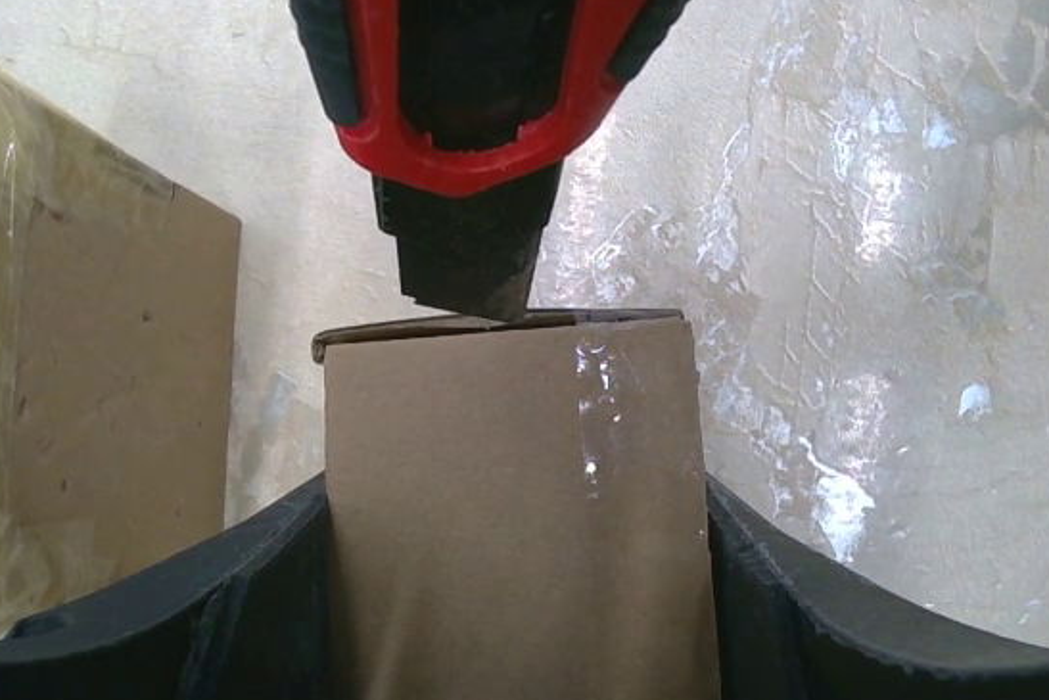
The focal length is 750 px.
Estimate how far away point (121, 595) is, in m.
0.084
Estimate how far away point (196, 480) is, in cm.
21.3
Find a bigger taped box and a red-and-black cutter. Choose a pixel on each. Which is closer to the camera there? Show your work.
Bigger taped box: pixel (526, 676), depth ≈ 10.8 cm
Red-and-black cutter: pixel (474, 33), depth ≈ 6.5 cm
Comparison: 6.5 < 10.8
Closer to the camera: red-and-black cutter
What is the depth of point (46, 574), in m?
0.155
